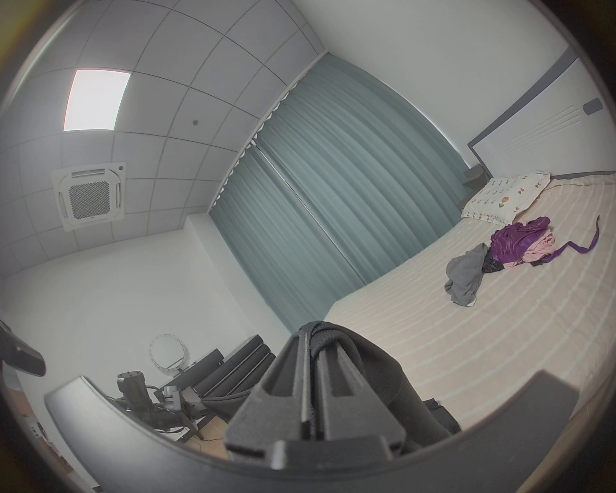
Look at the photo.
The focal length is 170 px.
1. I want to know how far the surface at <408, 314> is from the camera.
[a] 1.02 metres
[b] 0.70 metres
b
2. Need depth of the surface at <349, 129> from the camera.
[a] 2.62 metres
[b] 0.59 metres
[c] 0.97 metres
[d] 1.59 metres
d
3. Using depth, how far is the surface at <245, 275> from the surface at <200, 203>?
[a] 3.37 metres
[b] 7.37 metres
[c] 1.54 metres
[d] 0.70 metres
c
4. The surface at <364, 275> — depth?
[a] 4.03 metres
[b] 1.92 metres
b
